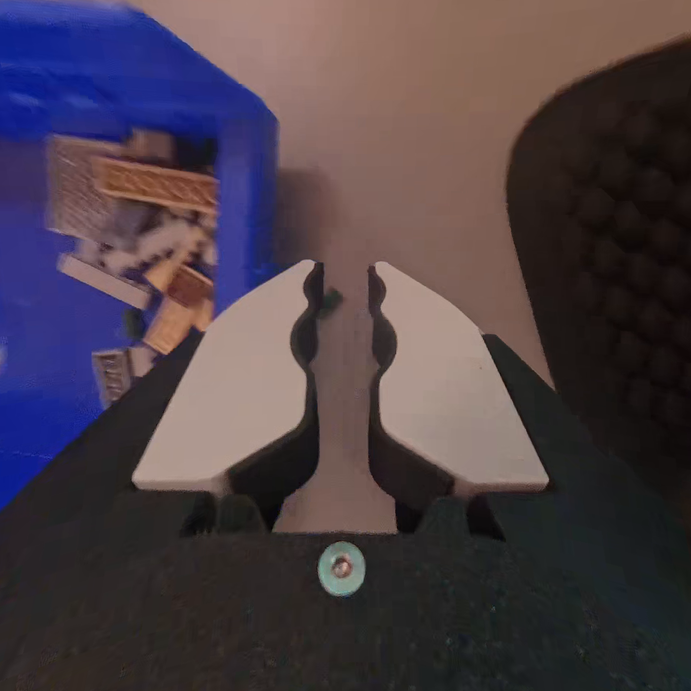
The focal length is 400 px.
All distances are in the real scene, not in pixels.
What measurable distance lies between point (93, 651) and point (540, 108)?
0.683 ft

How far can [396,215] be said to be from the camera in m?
0.186

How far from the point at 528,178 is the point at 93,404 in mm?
257

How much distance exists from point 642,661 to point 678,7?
0.228m

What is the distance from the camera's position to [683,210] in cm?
15.4

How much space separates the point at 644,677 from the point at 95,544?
0.067m

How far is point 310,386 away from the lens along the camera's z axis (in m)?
0.081

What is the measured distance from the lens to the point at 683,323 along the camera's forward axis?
168 millimetres

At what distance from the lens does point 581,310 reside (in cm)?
17.2

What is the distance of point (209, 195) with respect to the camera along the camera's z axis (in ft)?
0.572

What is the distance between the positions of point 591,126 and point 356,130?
100 millimetres

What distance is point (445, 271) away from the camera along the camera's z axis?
19.2 centimetres

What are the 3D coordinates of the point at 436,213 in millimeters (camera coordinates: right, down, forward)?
(44, -65, 184)

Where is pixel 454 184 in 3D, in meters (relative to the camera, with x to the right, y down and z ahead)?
(0.052, -0.077, 0.179)

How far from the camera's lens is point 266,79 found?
0.174 meters

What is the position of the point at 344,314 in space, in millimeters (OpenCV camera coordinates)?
(0, -18, 204)

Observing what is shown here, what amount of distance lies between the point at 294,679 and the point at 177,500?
29 millimetres

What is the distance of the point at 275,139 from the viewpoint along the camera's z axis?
157 mm
